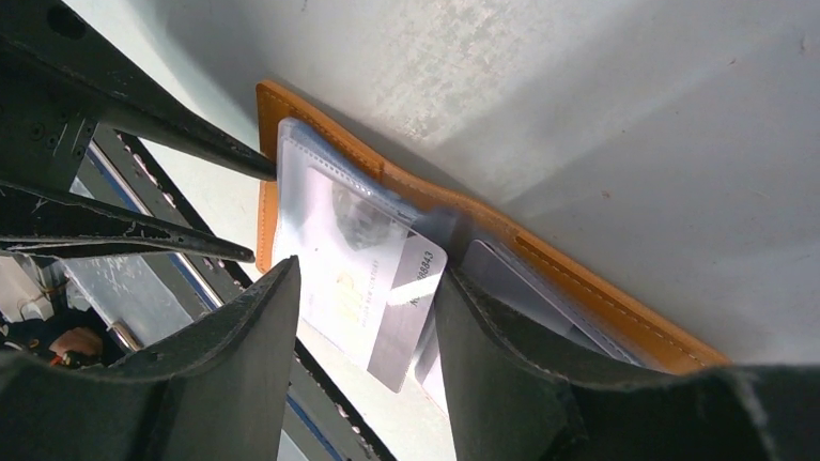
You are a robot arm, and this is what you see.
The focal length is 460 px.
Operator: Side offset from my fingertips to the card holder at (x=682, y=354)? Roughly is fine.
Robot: 8 cm to the right.
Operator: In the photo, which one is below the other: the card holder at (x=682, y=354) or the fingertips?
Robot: The card holder at (x=682, y=354).
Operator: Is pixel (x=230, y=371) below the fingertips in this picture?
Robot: Yes.
